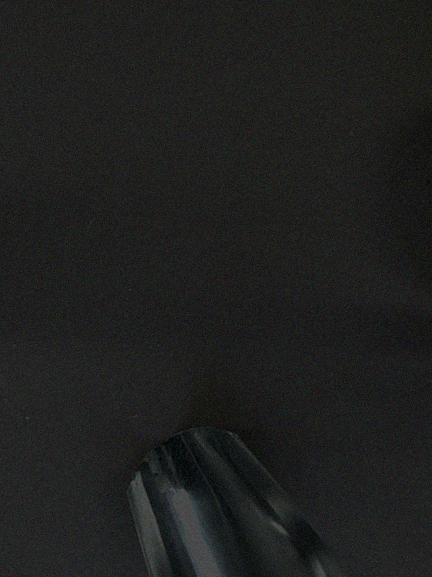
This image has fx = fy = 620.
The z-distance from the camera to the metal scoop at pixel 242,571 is 0.332 metres.
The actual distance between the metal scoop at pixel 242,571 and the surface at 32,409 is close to 0.148 metres.
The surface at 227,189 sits 0.388 metres from the camera.
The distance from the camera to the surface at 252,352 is 0.375 metres.
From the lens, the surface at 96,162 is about 0.380 metres away.
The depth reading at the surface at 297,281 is 0.385 metres.
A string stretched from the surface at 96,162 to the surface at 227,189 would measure 0.082 metres.
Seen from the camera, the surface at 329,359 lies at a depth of 0.380 metres.
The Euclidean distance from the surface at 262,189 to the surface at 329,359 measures 0.112 metres.
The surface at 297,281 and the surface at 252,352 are 0.051 metres apart.
